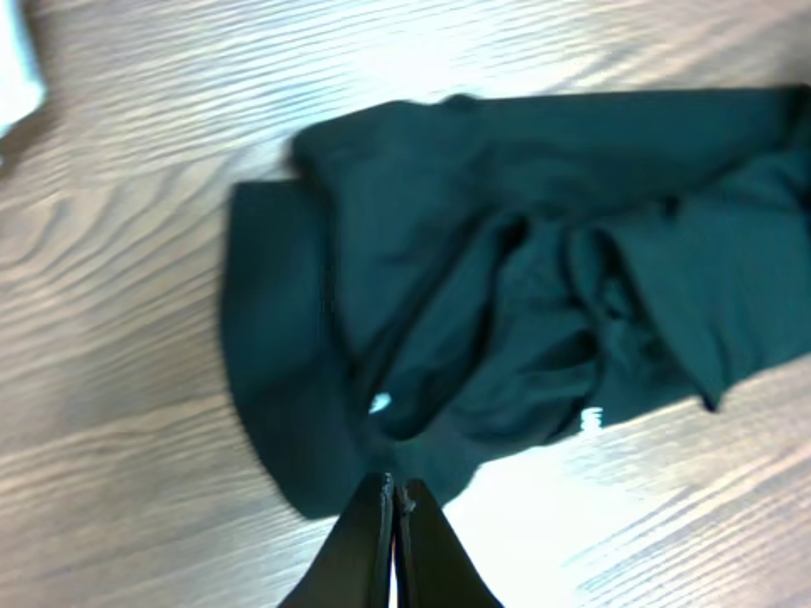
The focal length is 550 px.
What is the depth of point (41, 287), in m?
0.291
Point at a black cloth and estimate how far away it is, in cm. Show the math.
Position in the image: (533, 262)
Endpoints: (514, 100), (572, 433)
Apparent span = √((572 - 514)² + (433 - 100)²) = 338 px
Physical span ≈ 19.7 cm
Distance from the camera = focal length × physical span / apparent span = 550 × 19.7 / 338 = 32.1 cm
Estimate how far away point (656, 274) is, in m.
0.297
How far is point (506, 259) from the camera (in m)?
0.291
